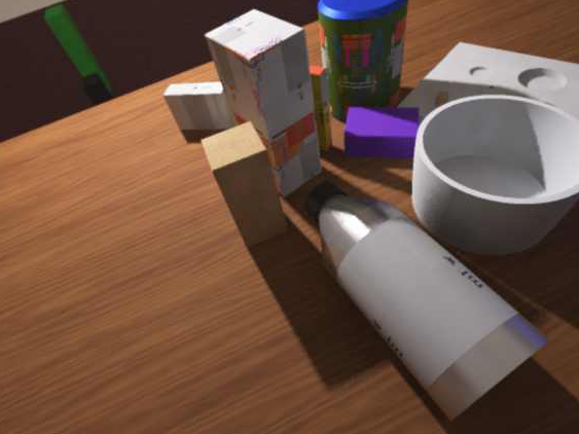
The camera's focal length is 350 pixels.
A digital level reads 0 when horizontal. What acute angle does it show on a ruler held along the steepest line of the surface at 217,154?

about 0°

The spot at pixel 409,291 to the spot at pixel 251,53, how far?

about 16.3 cm

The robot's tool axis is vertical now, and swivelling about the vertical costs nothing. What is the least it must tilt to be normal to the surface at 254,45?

about 0°

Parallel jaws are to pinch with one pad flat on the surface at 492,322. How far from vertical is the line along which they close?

about 10°

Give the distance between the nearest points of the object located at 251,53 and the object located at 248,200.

about 0.9 cm

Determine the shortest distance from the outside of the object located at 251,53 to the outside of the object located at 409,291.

about 4.2 cm

